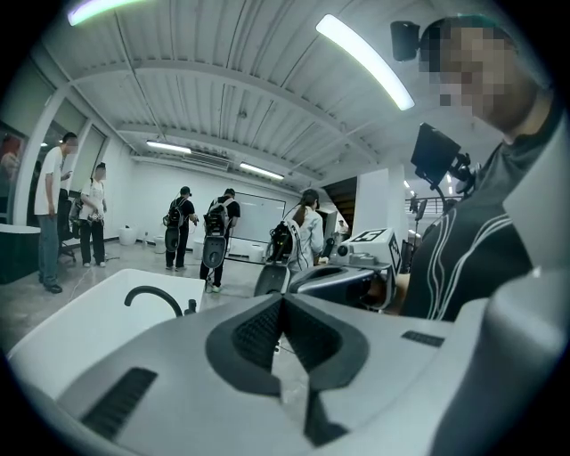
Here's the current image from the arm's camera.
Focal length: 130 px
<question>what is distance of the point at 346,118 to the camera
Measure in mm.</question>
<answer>1501 millimetres from the camera.</answer>
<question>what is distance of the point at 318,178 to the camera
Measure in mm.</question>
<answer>3454 millimetres from the camera.</answer>
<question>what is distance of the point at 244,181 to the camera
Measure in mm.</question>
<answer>3903 millimetres from the camera.</answer>
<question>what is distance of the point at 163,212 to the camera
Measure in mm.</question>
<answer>3077 millimetres from the camera.</answer>
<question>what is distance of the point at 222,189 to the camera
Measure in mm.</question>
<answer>3758 millimetres from the camera.</answer>
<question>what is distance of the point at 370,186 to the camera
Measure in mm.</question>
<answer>2434 millimetres from the camera.</answer>
